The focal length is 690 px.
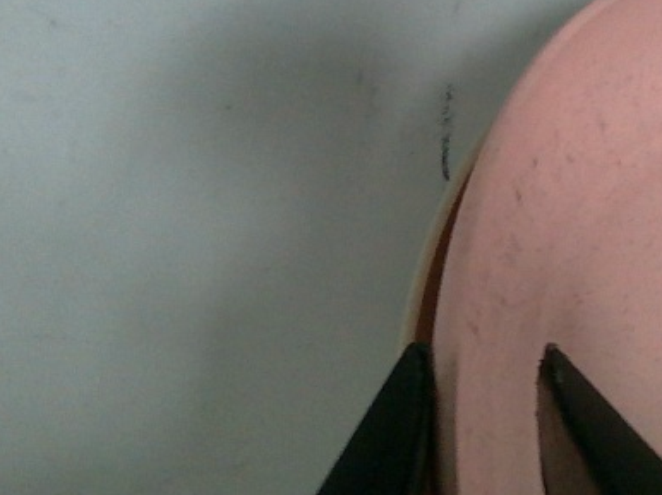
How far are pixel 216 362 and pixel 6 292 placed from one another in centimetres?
4.4

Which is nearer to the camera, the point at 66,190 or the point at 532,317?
the point at 532,317

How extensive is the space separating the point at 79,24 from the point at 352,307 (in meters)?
0.094

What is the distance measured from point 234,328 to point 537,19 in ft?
0.411

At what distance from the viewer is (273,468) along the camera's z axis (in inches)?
5.71

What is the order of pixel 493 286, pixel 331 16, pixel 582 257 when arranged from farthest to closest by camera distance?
pixel 331 16 > pixel 582 257 > pixel 493 286

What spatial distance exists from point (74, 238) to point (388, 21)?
98mm

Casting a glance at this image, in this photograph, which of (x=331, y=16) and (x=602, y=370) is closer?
(x=602, y=370)

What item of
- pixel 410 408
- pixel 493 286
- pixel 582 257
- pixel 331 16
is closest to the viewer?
pixel 410 408

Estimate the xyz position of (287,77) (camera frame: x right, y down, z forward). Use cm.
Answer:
(-1.1, -4.3, 17.4)

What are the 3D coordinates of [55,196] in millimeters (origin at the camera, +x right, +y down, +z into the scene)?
(-59, -11, 154)

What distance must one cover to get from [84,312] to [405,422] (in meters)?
0.089

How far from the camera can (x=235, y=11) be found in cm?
17.7

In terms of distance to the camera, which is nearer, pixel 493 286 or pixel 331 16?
pixel 493 286

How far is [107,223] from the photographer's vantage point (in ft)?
0.506

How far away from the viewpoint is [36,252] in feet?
0.492

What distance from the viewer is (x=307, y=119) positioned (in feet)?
0.562

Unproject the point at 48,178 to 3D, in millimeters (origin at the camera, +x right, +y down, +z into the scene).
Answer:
(-61, -15, 155)

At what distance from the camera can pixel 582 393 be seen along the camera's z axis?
0.085 m

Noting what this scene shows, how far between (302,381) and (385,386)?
0.066 m

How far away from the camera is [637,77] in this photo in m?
0.150

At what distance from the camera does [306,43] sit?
0.585 ft

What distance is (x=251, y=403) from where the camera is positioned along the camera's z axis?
0.486 ft
